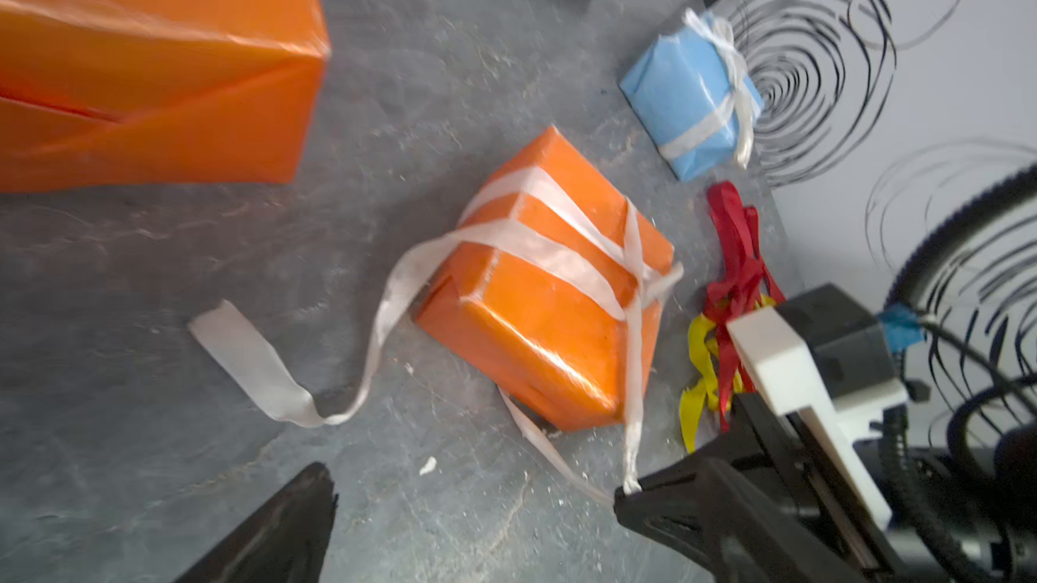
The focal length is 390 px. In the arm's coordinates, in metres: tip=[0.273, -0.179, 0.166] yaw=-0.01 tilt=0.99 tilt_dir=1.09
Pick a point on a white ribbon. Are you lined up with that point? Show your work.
White ribbon: pixel (246, 356)
Where the gripper would land if lowered vertically: (351, 443)
Error right in the picture ≈ -0.056 m
Error up in the picture ≈ 0.040 m
Picture right, in the arm's axes = (cos(yaw), sin(yaw)) = (cos(-0.01), sin(-0.01)) = (1.000, -0.010)
Picture up, in the arm's axes = (-sin(yaw), cos(yaw)) = (0.010, 1.000)
Move = error right * picture right + error up * picture up = -0.056 * (1.000, -0.010) + 0.040 * (0.010, 1.000) = (-0.056, 0.041) m
Target = tip + move = (0.273, -0.179) + (-0.056, 0.041) = (0.217, -0.138) m
Distance to move = sqrt((-0.056)^2 + 0.041^2) = 0.069 m
Lined up (within 0.02 m)? 0.069 >= 0.02, so no
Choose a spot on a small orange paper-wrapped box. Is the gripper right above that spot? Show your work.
Small orange paper-wrapped box: pixel (145, 47)
Where the gripper would land if lowered vertically: (351, 443)
Error right in the picture ≈ -0.103 m
Error up in the picture ≈ 0.115 m
Picture right, in the arm's axes = (cos(yaw), sin(yaw)) = (cos(-0.01), sin(-0.01)) = (1.000, -0.010)
Picture up, in the arm's axes = (-sin(yaw), cos(yaw)) = (0.010, 1.000)
Move = error right * picture right + error up * picture up = -0.103 * (1.000, -0.010) + 0.115 * (0.010, 1.000) = (-0.102, 0.116) m
Target = tip + move = (0.273, -0.179) + (-0.102, 0.116) = (0.171, -0.063) m
Distance to move = sqrt((-0.102)^2 + 0.116^2) = 0.154 m
Lined up (within 0.02 m)? 0.154 >= 0.02, so no
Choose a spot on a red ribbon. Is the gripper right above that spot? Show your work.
Red ribbon: pixel (733, 295)
Where the gripper would land if lowered vertically: (351, 443)
Error right in the picture ≈ 0.398 m
Error up in the picture ≈ 0.134 m
Picture right, in the arm's axes = (cos(yaw), sin(yaw)) = (cos(-0.01), sin(-0.01)) = (1.000, -0.010)
Picture up, in the arm's axes = (-sin(yaw), cos(yaw)) = (0.010, 1.000)
Move = error right * picture right + error up * picture up = 0.398 * (1.000, -0.010) + 0.134 * (0.010, 1.000) = (0.399, 0.130) m
Target = tip + move = (0.273, -0.179) + (0.399, 0.130) = (0.672, -0.049) m
Distance to move = sqrt(0.399^2 + 0.130^2) = 0.420 m
Lined up (within 0.02 m)? 0.420 >= 0.02, so no
